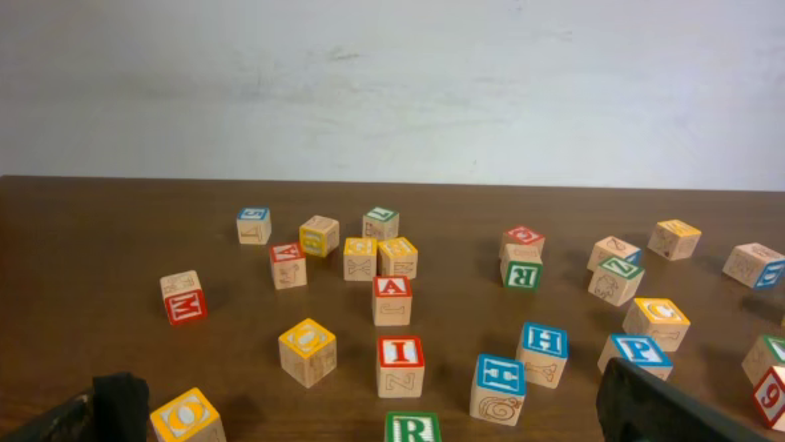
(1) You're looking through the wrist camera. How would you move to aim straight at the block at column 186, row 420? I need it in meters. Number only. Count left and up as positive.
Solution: [+0.10, -0.13]
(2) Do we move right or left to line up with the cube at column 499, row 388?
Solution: right
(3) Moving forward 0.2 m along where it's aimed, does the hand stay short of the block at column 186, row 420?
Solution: Nope.
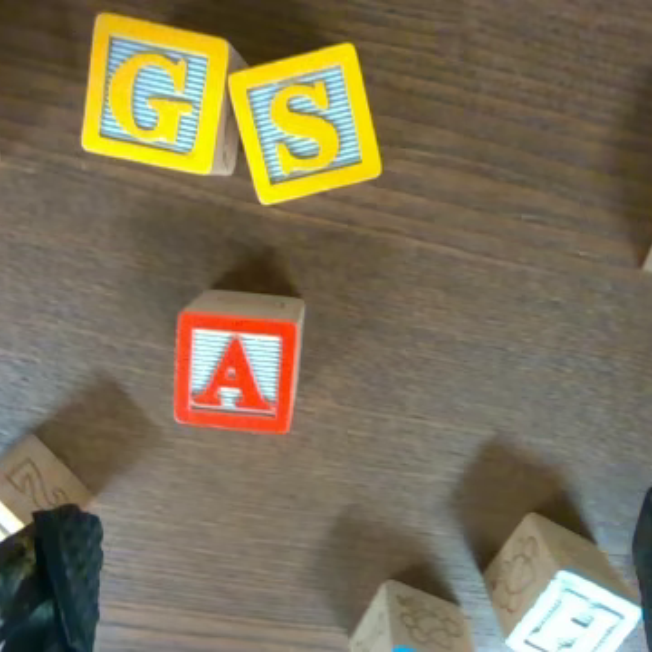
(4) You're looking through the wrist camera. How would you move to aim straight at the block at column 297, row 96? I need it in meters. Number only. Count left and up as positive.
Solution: [+0.01, +0.06]
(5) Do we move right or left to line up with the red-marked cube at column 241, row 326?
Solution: left
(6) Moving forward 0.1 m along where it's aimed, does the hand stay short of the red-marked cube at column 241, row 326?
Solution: Nope.
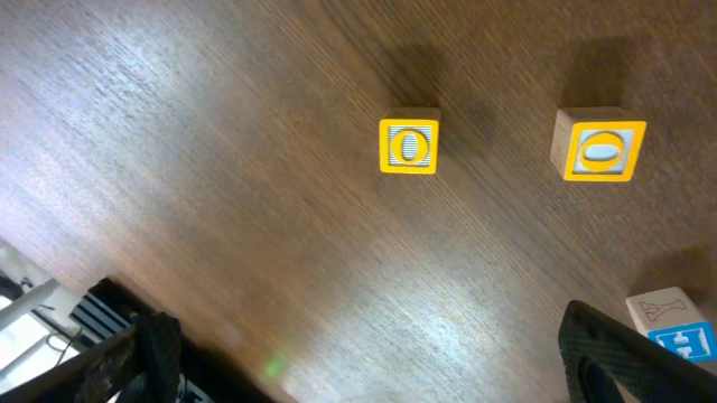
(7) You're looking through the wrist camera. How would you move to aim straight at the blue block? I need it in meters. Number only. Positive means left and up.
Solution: [-0.19, -0.09]
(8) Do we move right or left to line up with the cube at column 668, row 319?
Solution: right
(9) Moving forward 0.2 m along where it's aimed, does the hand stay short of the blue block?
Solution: Nope.
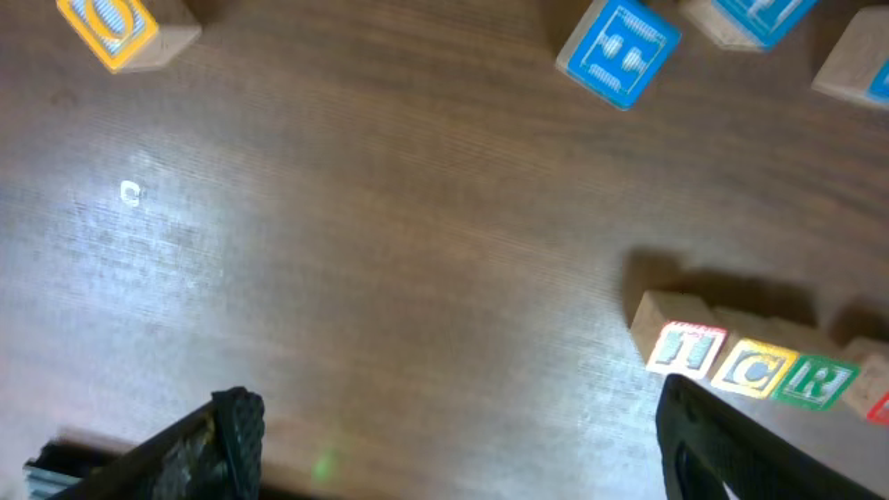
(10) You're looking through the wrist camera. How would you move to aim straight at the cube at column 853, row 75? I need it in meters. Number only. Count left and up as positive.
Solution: [-0.16, +0.06]
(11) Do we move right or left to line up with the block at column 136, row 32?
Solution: left
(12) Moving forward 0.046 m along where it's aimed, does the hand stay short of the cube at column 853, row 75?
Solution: Yep.
